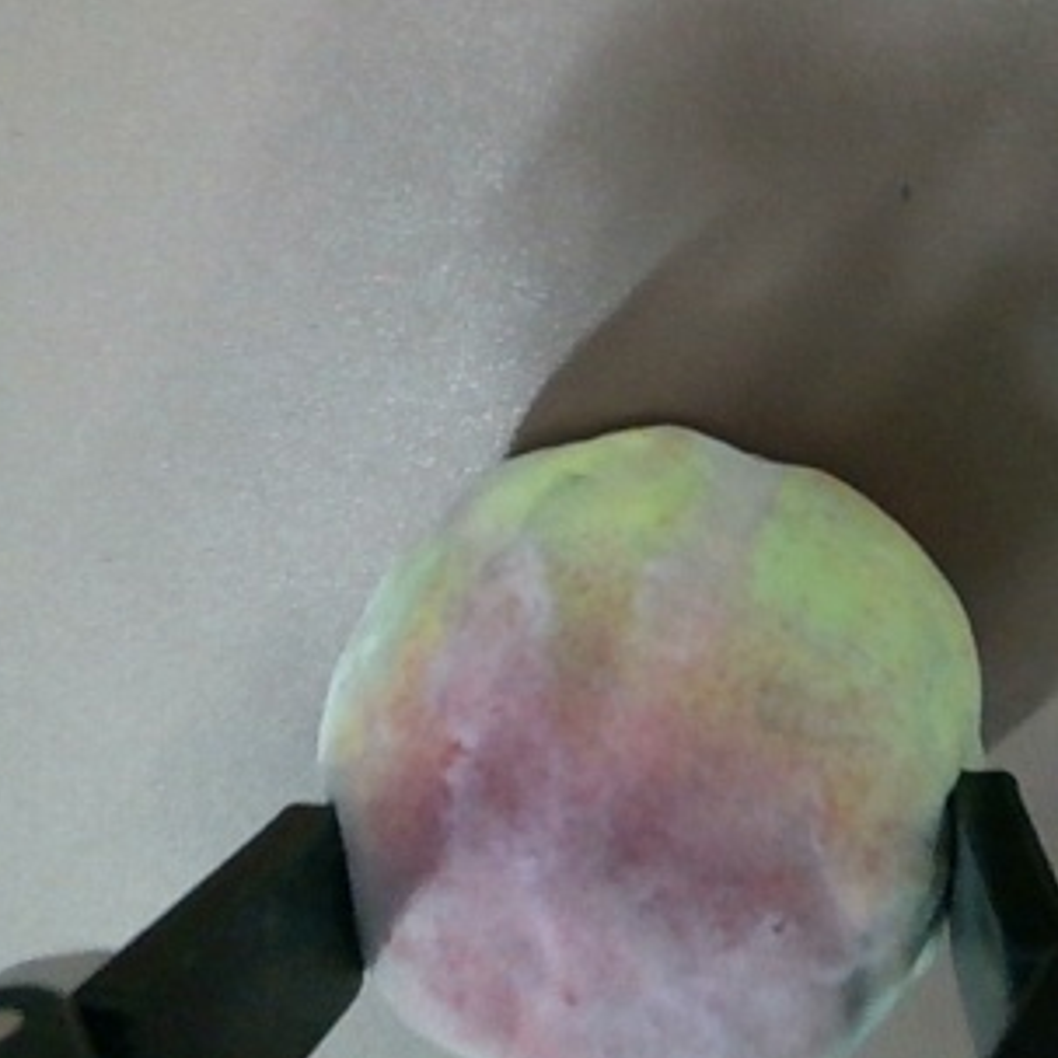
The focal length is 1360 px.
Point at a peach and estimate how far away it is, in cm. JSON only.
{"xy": [651, 731], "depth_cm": 12.9}
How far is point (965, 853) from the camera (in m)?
0.136
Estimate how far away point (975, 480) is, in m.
0.170
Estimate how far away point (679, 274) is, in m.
0.166
